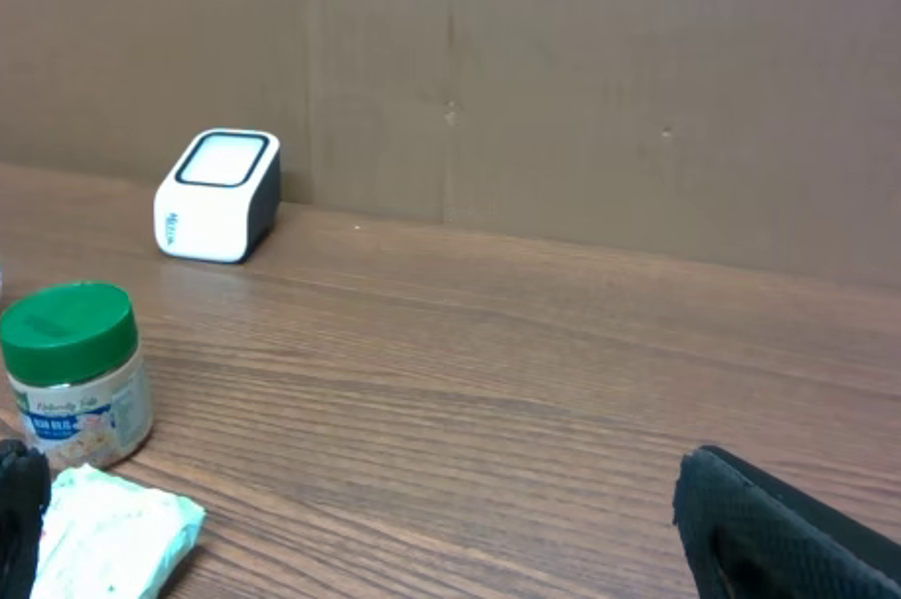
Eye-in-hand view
What is the green packet at (x=119, y=527)'s position relative to the fingertips, in the tool frame? Measure in cm. Round it. Just the number. Positive means right and up and forward.
-11, -15, +12
Is the jar less than 10 centimeters from the gripper's fingertips? Answer yes or no.
No
